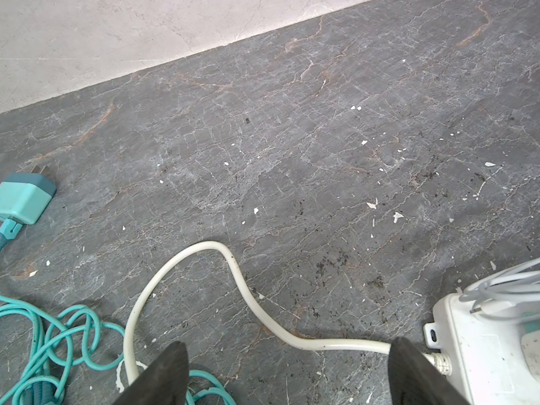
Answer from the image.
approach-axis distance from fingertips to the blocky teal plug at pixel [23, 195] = 7.6 in.
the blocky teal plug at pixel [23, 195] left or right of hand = Left.
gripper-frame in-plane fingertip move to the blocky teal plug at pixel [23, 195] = Left by 10.6 in and down by 1.4 in.
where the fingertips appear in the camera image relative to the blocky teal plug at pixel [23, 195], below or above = Below.
